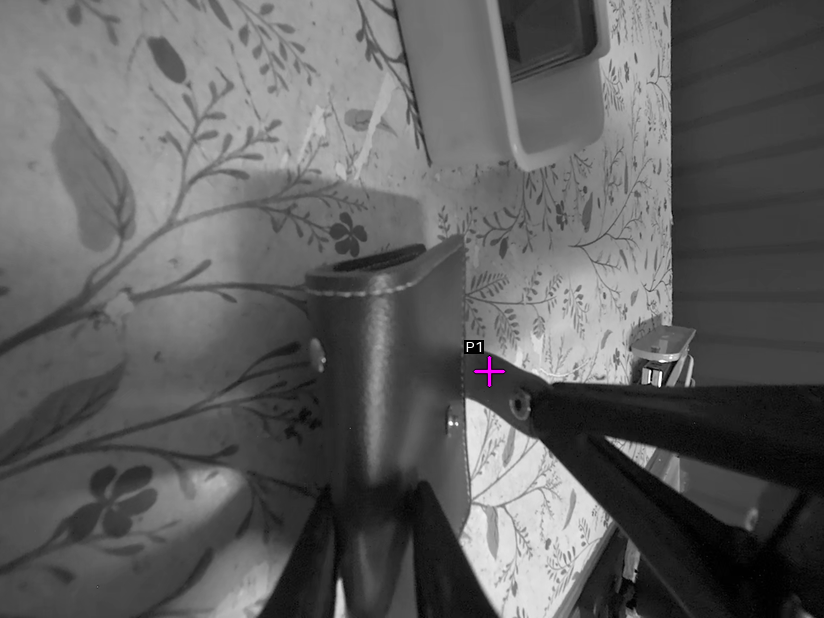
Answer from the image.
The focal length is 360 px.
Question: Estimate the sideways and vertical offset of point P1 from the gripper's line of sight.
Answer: 43 mm to the right, 7 mm up

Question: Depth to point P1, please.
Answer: 131 mm

